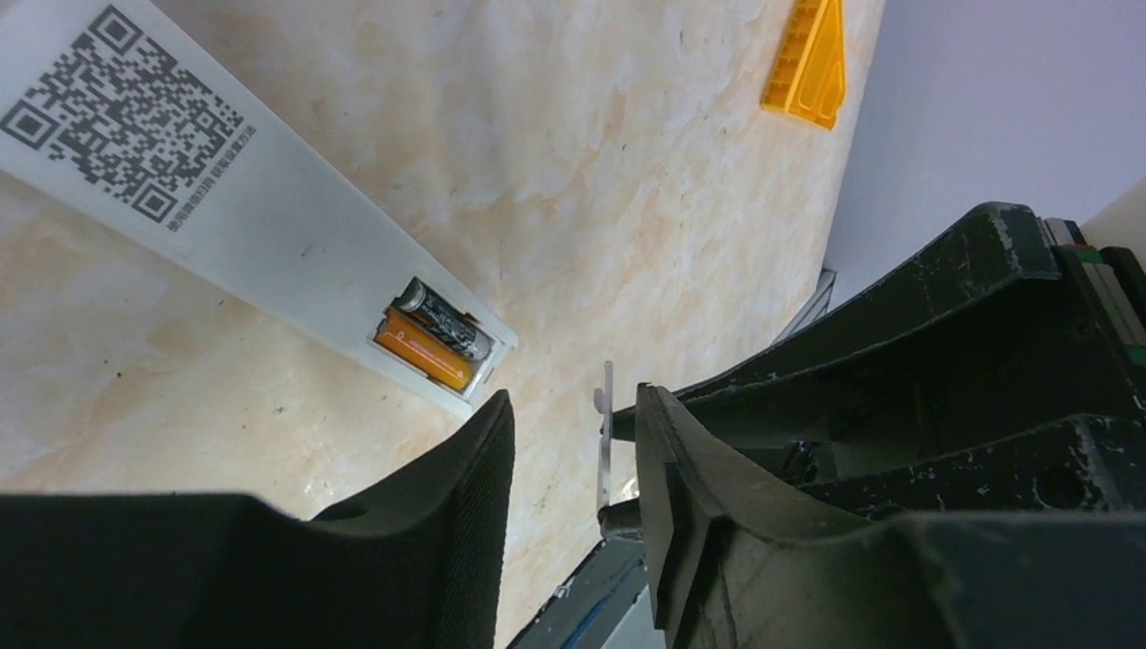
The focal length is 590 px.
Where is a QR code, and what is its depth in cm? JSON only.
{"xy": [120, 115], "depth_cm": 9.6}
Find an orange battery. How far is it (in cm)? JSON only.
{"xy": [403, 338], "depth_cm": 16.5}
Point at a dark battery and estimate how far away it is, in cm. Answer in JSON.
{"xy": [419, 303], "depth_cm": 16.7}
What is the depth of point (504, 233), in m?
0.215
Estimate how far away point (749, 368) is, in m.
0.163
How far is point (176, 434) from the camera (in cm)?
14.2
